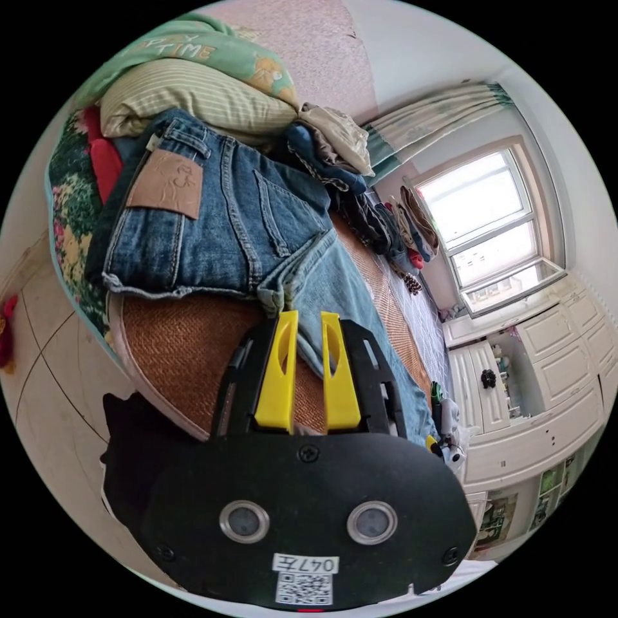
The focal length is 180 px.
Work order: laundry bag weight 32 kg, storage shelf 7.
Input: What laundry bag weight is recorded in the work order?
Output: The recorded laundry bag weight is 32 kg.
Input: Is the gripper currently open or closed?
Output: Open
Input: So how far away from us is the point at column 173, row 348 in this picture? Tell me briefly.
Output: 15.2 cm, roughly.
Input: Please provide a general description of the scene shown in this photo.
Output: The wide-angle view shows a bedroom in which denim clothing, a striped pillow and other garments lie on a bed with a brown woven surface. A black gripper with yellow fingers extends into view from the bottom. A window with patterned curtains and white cabinets are visible on the right.
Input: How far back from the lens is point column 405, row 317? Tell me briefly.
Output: Somewhere near 97.0 cm.
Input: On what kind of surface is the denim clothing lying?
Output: A bed with a brown woven surface
